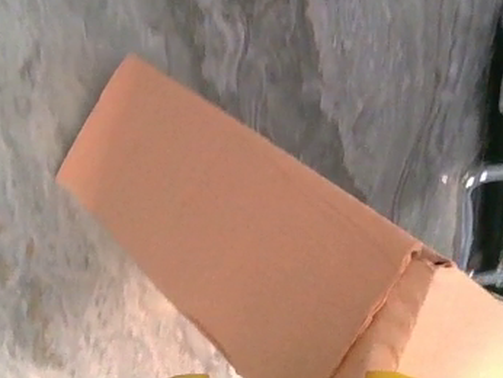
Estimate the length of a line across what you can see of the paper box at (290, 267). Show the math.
Real size ≈ 3.9 cm
Edges: (228, 359), (343, 192)
Size in the image = sqrt((343 - 228)^2 + (359 - 192)^2) = 203 px
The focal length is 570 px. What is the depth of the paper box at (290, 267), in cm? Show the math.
Depth = focal length * real size / size in the image = 570 * 3.9 / 203 = 11.0 cm
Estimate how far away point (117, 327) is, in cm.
19.3
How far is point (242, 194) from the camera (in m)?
0.122
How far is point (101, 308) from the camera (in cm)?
18.5
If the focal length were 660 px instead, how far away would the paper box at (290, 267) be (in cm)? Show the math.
Depth = focal length * real size / size in the image = 660 * 3.9 / 203 = 12.7 cm
